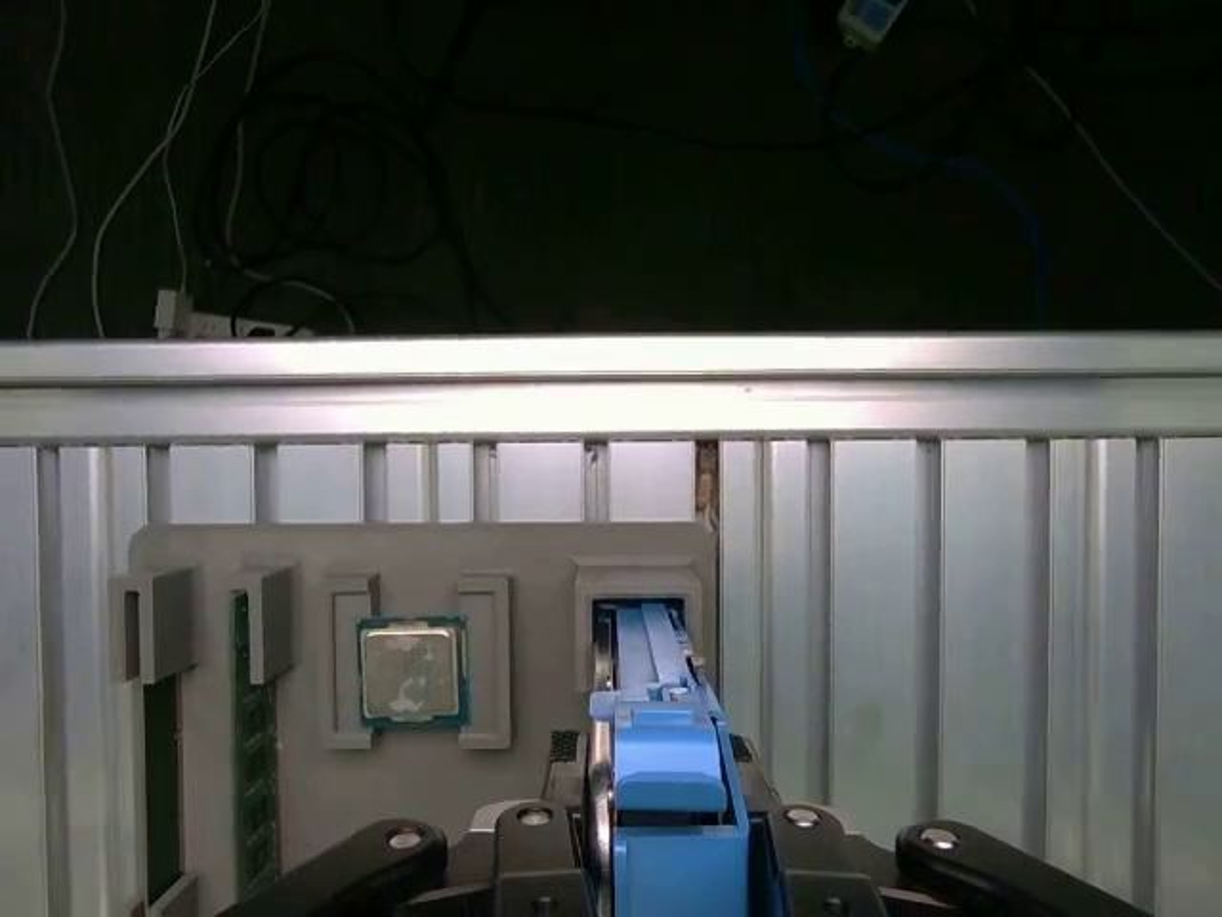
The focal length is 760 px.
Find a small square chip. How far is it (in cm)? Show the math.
Position in the image: (413, 658)
Edge pixels: (411, 619), (411, 726)
Size in pixels = 726 - 619 = 107 px
Real size ≈ 3.6 cm
Depth = focal length * real size / size in pixels = 760 * 3.6 / 107 = 25.6 cm
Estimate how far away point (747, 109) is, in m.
1.085
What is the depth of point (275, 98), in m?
1.098
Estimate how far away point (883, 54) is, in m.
1.083
